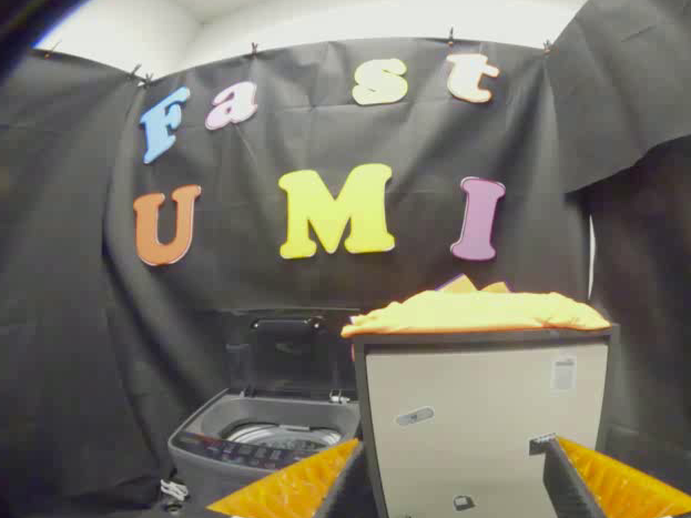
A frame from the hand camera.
Do you think pixel (300,168) or pixel (399,468) is closer to the camera?
pixel (399,468)
Do you think pixel (328,356) or pixel (556,263) is closer to the camera?
pixel (328,356)
Do you think pixel (195,265) or pixel (236,430) is closer to the camera?
pixel (236,430)
